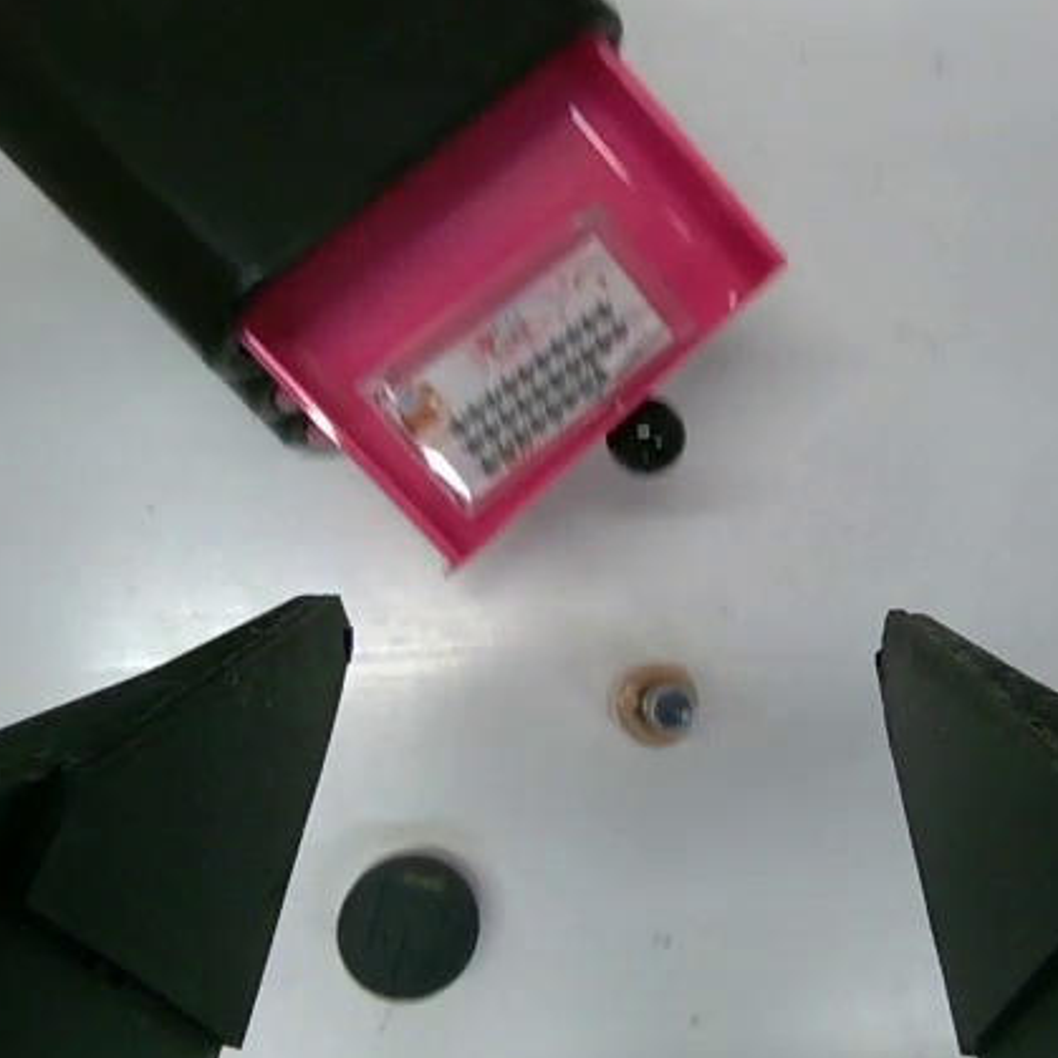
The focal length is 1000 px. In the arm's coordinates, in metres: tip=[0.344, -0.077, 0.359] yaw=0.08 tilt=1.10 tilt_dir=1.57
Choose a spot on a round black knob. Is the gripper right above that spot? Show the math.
Round black knob: pixel (650, 440)
Spot straight below the gripper: (530, 693)
Gap right in the image ≈ 0.036 m
Gap up in the image ≈ 0.088 m
Image right, in the arm's axes = (cos(yaw), sin(yaw)) = (cos(0.08), sin(0.08)) = (0.997, 0.080)
Image up, in the arm's axes = (-sin(yaw), cos(yaw)) = (-0.080, 0.997)
Move = gap right · image right + gap up · image up = 0.036 · (0.997, 0.080) + 0.088 · (-0.080, 0.997) = (0.029, 0.091) m
New position = tip + move = (0.344, -0.077) + (0.029, 0.091) = (0.373, 0.014) m
Length of the move = √(0.029² + 0.091²) = 0.096 m
Lined up (within 0.02 m)? 0.096 ≥ 0.02, so no
